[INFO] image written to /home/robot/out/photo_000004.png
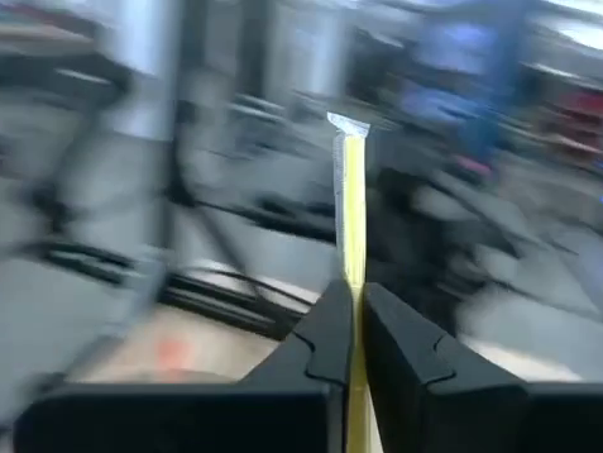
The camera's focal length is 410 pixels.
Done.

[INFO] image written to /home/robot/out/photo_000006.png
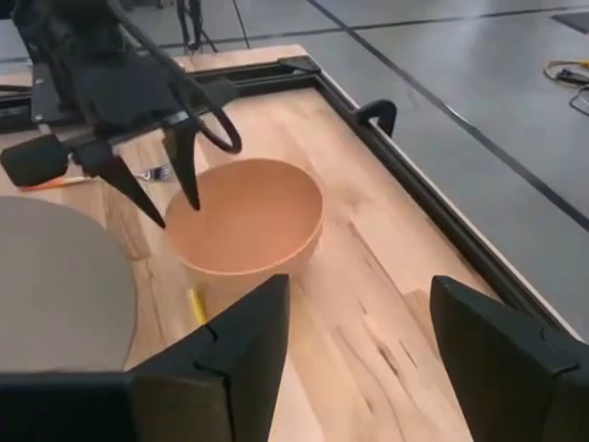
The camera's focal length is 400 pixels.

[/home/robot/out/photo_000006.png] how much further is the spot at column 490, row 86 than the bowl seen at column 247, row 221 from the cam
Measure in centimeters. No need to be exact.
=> 212
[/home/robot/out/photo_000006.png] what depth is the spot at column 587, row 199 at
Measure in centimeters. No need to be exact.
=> 179
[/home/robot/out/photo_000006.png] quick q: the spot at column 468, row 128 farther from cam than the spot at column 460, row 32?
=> no
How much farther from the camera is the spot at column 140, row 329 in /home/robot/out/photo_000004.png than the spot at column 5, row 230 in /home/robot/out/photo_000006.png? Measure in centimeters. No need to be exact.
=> 21
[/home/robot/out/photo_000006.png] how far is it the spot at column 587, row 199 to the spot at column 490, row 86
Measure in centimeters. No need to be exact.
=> 111
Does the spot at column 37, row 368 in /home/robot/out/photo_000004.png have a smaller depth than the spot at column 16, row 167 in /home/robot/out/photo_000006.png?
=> no
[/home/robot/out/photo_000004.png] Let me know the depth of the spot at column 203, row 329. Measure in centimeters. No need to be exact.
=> 68
